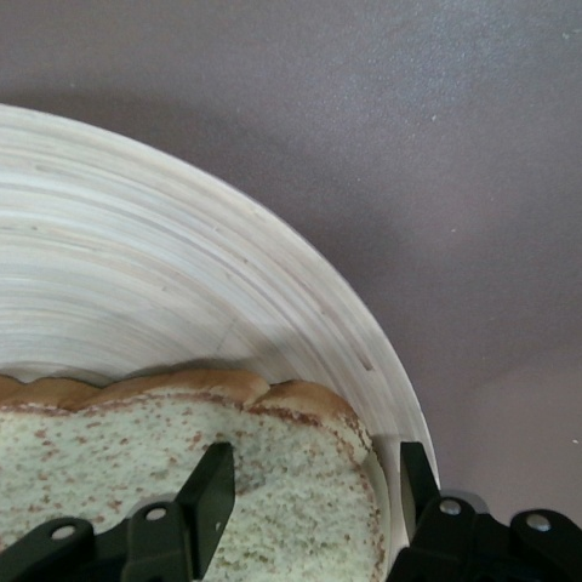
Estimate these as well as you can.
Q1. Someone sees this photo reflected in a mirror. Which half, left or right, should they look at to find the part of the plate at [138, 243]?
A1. right

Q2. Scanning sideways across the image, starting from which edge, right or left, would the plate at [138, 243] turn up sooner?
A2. left

